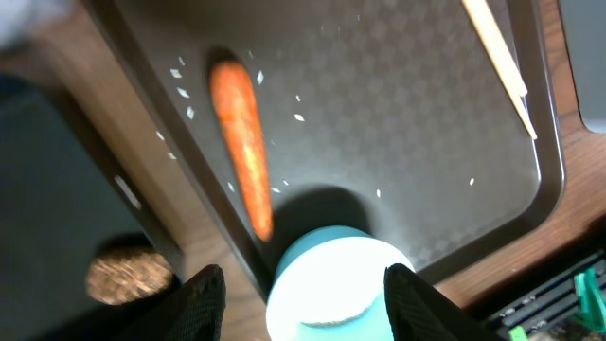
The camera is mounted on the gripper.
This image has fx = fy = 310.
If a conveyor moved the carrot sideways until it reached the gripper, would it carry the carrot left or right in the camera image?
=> right
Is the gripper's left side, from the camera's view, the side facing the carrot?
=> yes
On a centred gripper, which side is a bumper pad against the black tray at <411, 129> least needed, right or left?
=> left
